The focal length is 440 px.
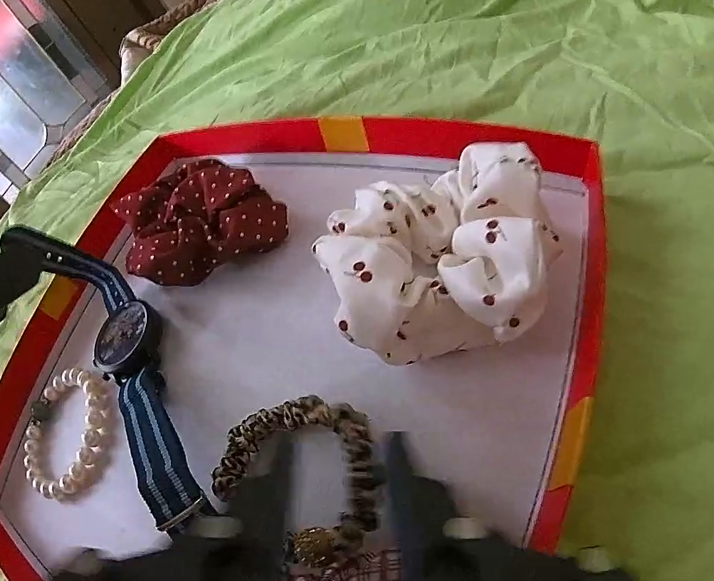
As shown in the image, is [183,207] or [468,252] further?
[183,207]

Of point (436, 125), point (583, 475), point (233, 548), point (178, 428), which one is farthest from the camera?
point (436, 125)

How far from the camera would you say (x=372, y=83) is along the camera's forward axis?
277mm

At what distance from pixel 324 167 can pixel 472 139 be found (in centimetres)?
8.0

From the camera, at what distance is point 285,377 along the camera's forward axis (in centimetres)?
16.3

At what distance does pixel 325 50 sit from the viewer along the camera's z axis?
32.1cm

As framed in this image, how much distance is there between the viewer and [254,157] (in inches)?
9.84

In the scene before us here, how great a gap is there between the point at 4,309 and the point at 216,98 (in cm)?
29.1

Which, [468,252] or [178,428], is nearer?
[468,252]

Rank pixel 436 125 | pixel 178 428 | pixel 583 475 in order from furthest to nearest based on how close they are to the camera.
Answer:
pixel 436 125, pixel 178 428, pixel 583 475

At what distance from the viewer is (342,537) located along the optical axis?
0.115 m

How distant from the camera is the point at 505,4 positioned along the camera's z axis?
29.5 cm

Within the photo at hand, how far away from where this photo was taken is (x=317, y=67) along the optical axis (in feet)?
1.014

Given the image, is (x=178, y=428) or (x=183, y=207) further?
(x=183, y=207)

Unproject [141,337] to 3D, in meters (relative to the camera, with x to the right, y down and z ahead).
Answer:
(-0.097, 0.020, 0.180)

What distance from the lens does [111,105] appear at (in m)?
0.410

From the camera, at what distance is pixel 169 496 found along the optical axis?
0.423ft

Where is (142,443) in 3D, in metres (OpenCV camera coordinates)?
(-0.082, 0.057, 0.145)

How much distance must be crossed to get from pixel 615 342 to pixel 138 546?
0.659ft

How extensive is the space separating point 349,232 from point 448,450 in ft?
0.272

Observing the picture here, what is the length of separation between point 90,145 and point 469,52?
391mm

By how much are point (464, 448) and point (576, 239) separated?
95 mm

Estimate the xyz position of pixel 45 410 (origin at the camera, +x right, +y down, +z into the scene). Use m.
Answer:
(-0.171, 0.062, 0.189)
